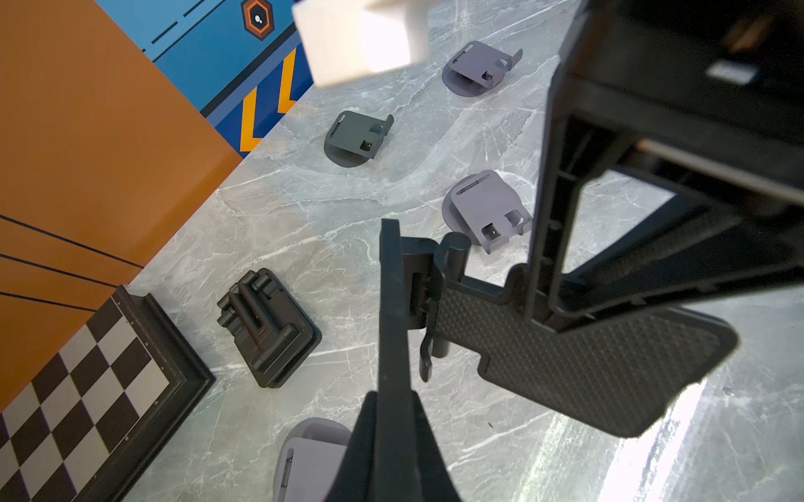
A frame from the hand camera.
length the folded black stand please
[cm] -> 11.2
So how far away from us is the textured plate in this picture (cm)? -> 9.7
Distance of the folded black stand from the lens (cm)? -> 27.8
